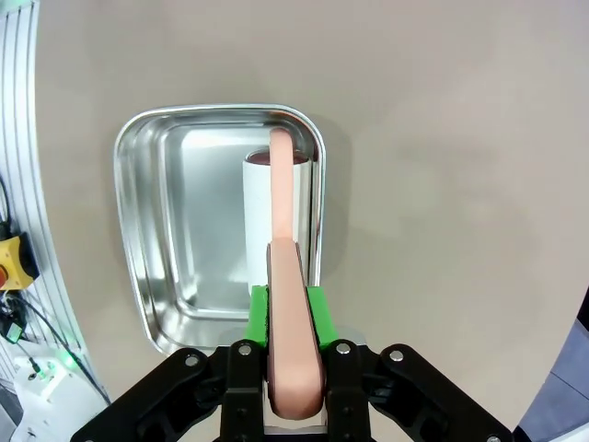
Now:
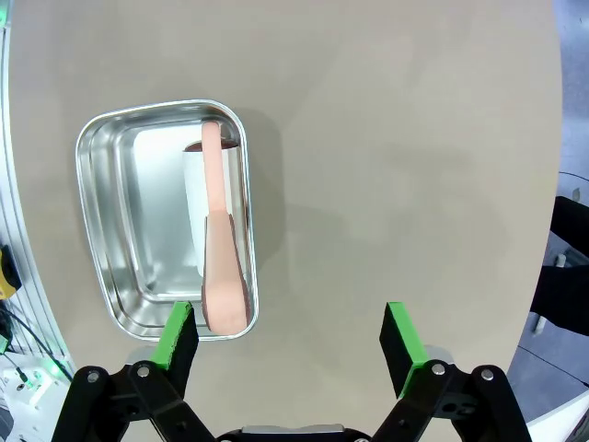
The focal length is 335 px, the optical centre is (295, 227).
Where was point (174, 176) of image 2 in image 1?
[228, 183]
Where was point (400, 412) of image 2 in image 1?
on the gripper
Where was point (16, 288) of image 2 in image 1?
[33, 278]
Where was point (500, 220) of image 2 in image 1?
[553, 252]
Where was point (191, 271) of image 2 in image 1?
[240, 287]
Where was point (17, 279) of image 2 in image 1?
[35, 268]
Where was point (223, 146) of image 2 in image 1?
[294, 161]
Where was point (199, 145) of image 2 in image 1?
[264, 156]
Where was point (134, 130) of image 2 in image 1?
[184, 128]
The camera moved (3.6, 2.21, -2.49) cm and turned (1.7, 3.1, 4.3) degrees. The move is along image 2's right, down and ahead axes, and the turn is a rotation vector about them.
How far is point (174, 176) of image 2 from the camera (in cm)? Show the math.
Same point in image 1: (228, 183)
Lens distortion: too large to triangulate
Depth by eye: about 26.9 cm
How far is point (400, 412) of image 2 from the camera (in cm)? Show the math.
Same point in image 1: it moves with the camera, so can't triangulate
Depth by eye: about 7.7 cm
